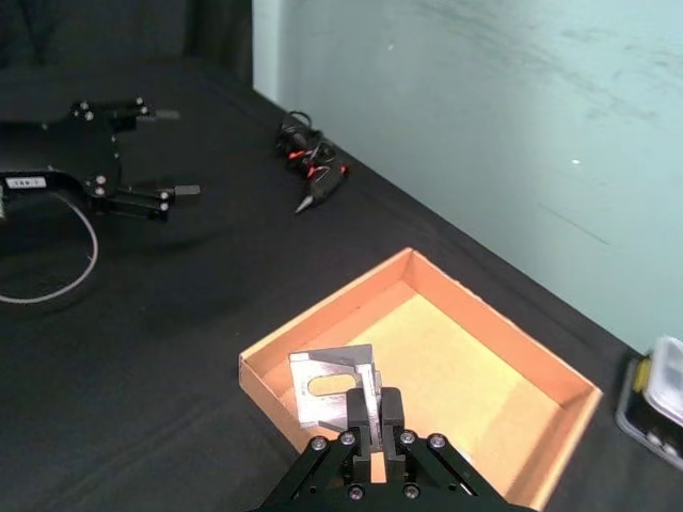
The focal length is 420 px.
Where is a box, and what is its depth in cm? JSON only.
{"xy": [477, 383], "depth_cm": 35.9}
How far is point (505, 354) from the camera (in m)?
0.380
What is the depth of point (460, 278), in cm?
45.5
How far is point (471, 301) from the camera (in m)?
0.384
